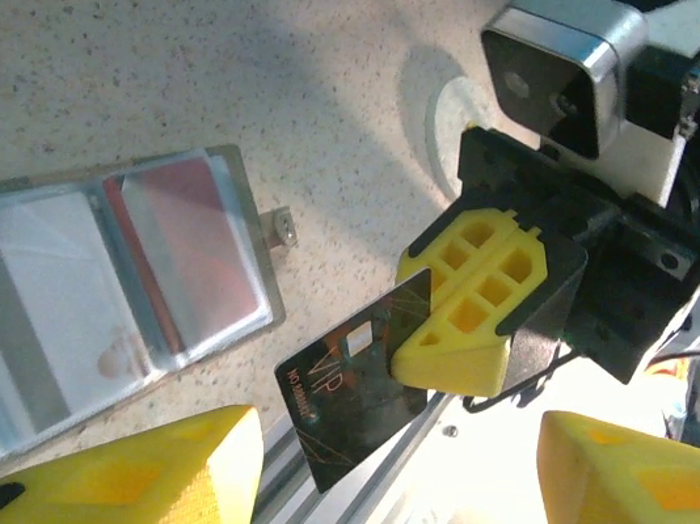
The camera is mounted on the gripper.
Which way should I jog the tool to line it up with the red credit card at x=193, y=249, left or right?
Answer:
left
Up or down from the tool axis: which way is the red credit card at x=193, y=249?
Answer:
down
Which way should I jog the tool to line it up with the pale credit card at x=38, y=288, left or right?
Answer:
left
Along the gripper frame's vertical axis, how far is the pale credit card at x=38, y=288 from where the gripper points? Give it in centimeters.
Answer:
down by 3.2
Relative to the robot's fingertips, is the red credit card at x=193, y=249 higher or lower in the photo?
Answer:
higher
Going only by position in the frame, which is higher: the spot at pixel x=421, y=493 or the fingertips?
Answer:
the fingertips
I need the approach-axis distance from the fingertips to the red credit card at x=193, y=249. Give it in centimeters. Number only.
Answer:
15.2
